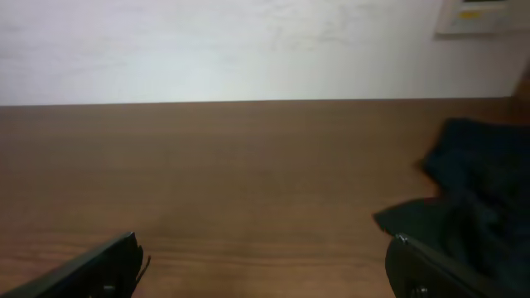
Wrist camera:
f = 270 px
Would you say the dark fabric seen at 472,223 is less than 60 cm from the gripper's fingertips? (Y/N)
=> Y
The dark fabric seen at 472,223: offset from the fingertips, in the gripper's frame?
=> 23.9 cm right, 13.4 cm down, 17.1 cm forward
